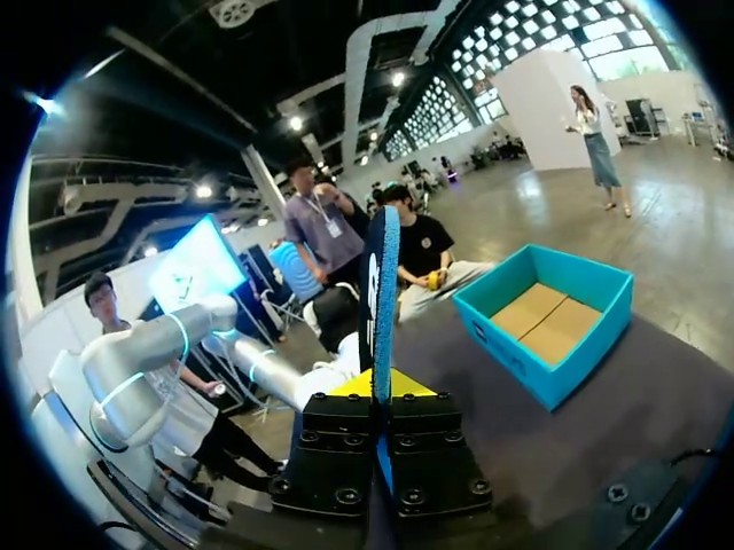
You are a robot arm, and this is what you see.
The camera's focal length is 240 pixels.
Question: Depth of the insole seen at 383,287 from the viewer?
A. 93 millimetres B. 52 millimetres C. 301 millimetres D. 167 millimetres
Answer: A

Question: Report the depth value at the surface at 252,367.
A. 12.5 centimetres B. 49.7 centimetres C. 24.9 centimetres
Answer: B

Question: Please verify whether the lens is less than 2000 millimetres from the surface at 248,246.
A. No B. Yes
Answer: A

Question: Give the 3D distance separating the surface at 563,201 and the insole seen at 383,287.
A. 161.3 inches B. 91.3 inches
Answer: A

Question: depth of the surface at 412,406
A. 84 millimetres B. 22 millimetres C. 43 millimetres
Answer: A

